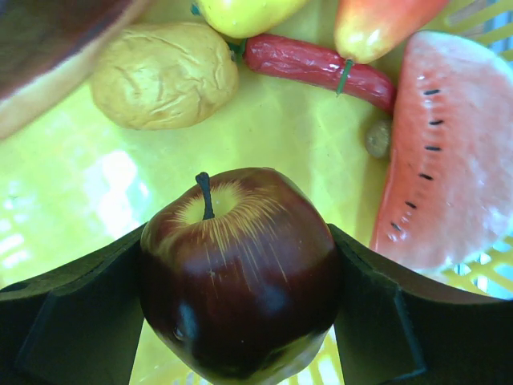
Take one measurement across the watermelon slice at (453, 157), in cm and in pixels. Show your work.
Real size ≈ 13.8 cm
Opposite edges: (434, 271), (474, 43)
Apparent size = √((474 − 434)² + (271 − 43)²) = 231 px
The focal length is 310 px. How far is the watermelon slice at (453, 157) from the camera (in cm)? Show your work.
Distance = focal length × real size ÷ apparent size = 310 × 13.8 ÷ 231 = 18.5 cm
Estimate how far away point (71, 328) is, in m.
0.075
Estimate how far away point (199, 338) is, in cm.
8.9
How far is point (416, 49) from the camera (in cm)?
18.2
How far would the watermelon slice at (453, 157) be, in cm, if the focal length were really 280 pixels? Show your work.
Distance = focal length × real size ÷ apparent size = 280 × 13.8 ÷ 231 = 16.7 cm
